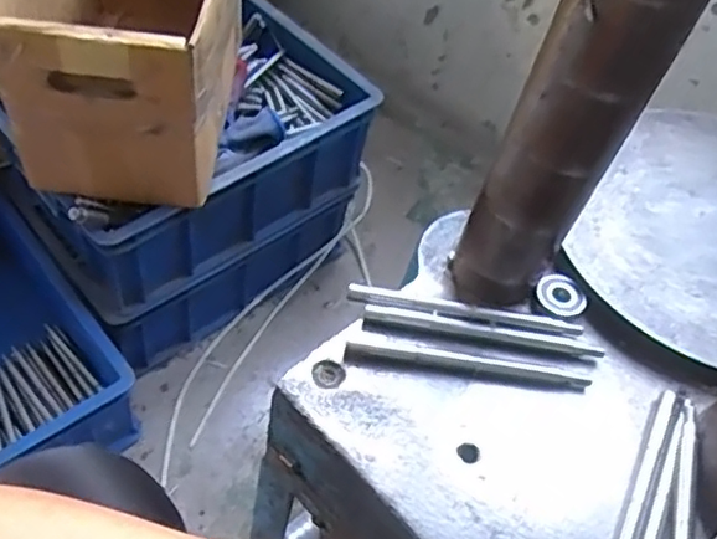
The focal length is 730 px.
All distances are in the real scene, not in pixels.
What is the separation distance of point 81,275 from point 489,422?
1.863ft

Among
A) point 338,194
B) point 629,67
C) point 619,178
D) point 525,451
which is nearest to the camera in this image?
point 629,67

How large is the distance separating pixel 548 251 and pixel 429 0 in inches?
32.45

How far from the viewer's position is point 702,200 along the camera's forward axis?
0.606 m

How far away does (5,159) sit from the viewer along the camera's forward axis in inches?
36.05

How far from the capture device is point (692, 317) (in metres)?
0.530

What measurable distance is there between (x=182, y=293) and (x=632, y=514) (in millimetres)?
587

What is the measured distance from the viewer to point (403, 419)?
46.9cm

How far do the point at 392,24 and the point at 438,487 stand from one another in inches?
39.44

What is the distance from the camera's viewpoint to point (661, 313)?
1.735 ft

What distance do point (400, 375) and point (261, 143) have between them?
43.6 cm

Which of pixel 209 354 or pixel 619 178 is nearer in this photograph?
pixel 619 178

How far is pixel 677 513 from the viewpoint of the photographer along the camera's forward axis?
445 mm

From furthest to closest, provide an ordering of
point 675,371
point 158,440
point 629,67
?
point 158,440 → point 675,371 → point 629,67

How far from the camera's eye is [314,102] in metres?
0.969

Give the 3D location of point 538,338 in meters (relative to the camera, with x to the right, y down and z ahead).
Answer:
(0.123, 0.048, 0.515)

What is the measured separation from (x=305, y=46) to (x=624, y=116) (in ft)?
2.055

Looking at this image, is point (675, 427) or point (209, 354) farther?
point (209, 354)

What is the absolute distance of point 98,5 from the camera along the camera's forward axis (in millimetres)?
883

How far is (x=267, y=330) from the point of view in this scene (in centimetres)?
99.4

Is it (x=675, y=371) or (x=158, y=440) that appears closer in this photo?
(x=675, y=371)

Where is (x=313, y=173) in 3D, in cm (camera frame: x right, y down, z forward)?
(-5.8, -11.8, 90.4)

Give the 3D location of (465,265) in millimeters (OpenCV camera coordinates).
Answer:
(76, -2, 537)
